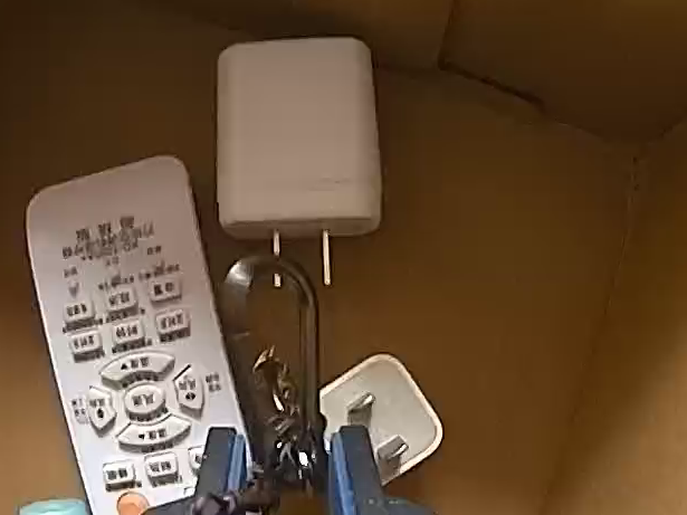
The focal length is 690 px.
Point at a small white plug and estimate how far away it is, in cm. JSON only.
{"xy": [388, 419], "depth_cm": 16.0}
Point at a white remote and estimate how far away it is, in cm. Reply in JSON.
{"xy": [133, 346], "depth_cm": 17.4}
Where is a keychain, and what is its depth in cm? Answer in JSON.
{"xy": [284, 369], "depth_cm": 17.3}
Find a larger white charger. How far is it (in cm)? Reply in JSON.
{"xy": [298, 156], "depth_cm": 17.3}
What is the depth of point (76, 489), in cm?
19.2
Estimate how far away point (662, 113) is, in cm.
16.1
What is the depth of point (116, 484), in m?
0.172
